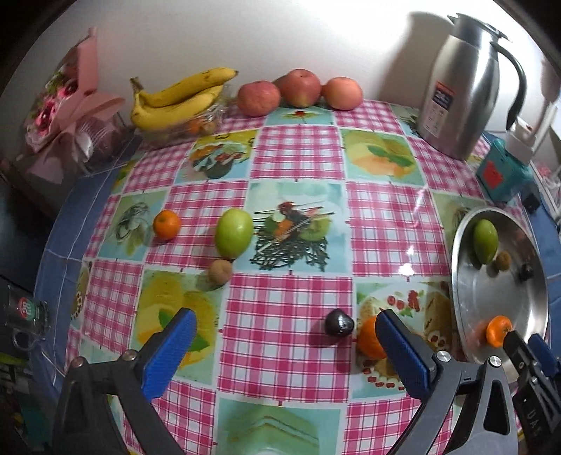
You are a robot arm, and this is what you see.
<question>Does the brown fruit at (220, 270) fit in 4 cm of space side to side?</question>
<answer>Yes.</answer>
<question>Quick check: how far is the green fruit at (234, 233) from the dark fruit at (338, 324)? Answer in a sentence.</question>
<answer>I'd say 12.5 cm.</answer>
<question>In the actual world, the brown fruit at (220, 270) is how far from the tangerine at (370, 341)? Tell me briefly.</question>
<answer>Estimated: 14.8 cm.</answer>
